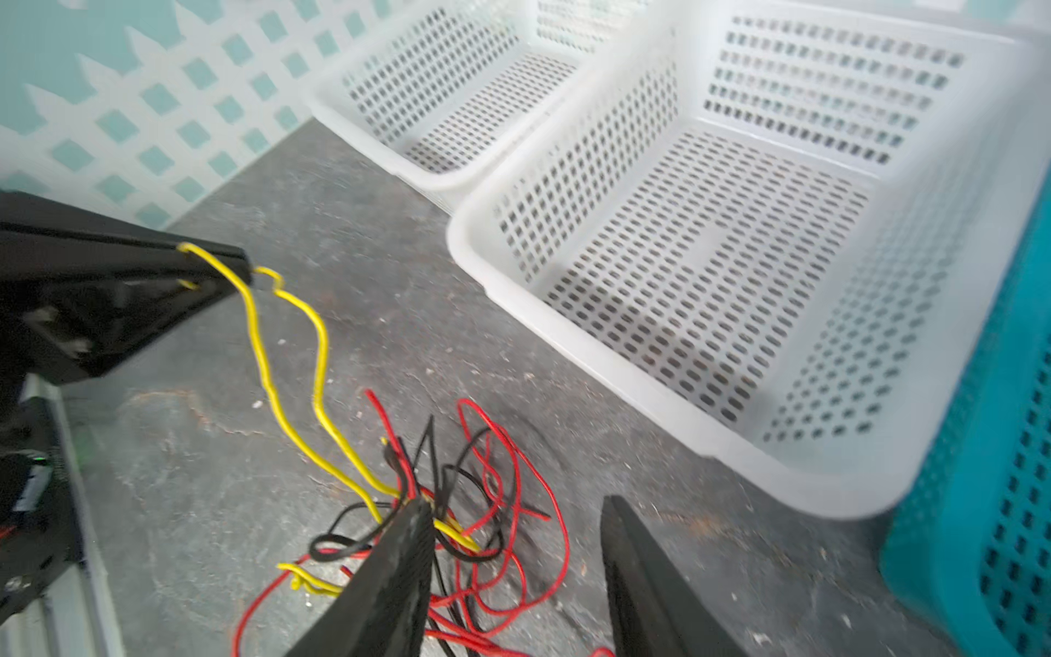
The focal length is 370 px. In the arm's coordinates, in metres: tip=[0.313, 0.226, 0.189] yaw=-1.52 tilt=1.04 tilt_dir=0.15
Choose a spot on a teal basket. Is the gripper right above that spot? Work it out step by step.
Teal basket: pixel (947, 559)
Spot straight below the gripper: (562, 553)
Gap right in the image ≈ 0.145 m
Gap up in the image ≈ -0.005 m
Image right, in the arm's axes = (cos(yaw), sin(yaw)) = (cos(-1.52), sin(-1.52)) = (0.051, -0.999)
Image up, in the arm's axes = (-sin(yaw), cos(yaw)) = (0.999, 0.051)
Move = gap right · image right + gap up · image up = 0.145 · (0.051, -0.999) + (-0.005) · (0.999, 0.051) = (0.002, -0.145) m
New position = tip + move = (0.313, 0.226) + (0.002, -0.145) = (0.315, 0.081) m
Distance to move = √(0.002² + (-0.145)²) = 0.145 m
Lined up (within 0.02 m)? 0.145 ≥ 0.02, so no
